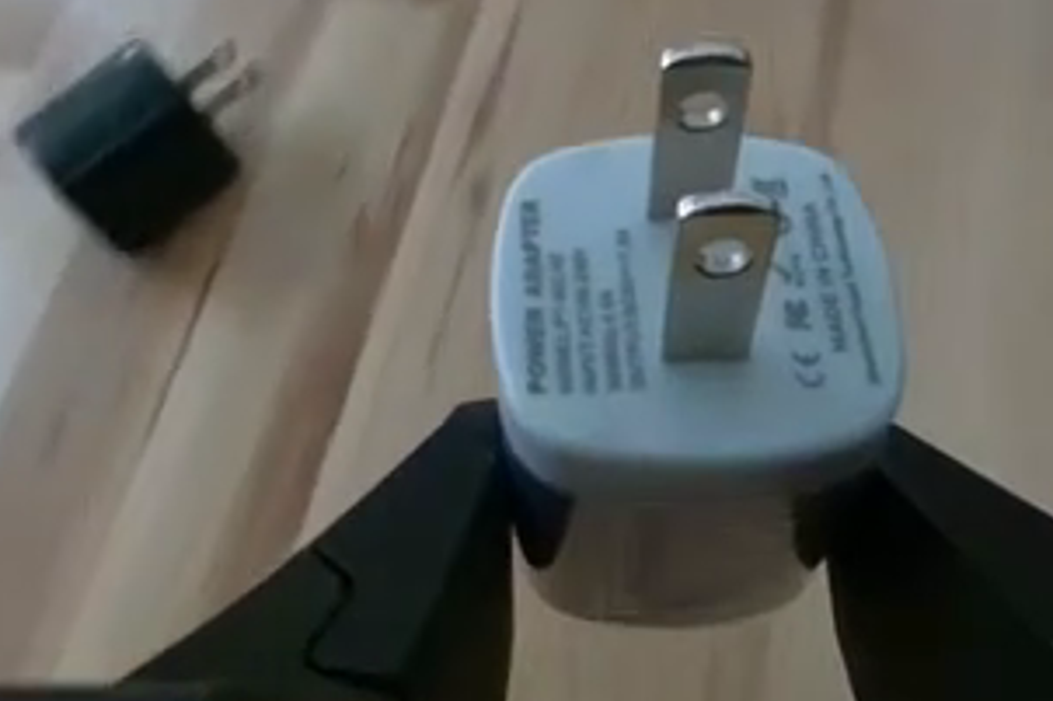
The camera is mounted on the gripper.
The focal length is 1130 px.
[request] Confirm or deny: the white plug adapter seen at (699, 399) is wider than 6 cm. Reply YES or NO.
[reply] NO.
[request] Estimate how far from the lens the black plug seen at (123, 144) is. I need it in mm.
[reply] 260 mm.
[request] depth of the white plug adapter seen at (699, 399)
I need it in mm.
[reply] 75 mm.
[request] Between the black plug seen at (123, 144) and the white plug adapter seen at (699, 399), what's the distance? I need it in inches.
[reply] 8.6 in.
